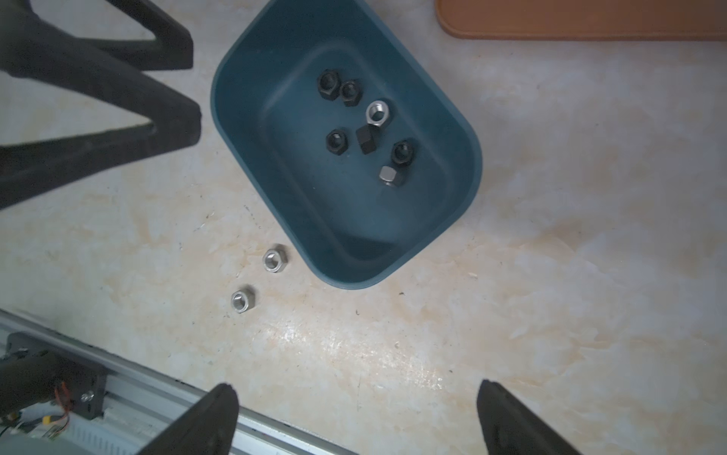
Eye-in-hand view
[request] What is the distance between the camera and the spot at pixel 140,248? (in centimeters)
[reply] 34.9 cm
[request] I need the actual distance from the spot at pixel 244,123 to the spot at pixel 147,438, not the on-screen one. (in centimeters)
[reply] 40.3 cm
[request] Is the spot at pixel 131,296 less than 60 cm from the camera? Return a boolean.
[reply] true
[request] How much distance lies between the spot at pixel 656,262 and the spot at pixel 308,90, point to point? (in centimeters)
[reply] 35.7 cm
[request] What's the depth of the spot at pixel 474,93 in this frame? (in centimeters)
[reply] 24.5 cm
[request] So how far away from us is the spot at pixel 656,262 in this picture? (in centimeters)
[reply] 21.1 cm
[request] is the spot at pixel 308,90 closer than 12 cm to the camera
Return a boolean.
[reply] false
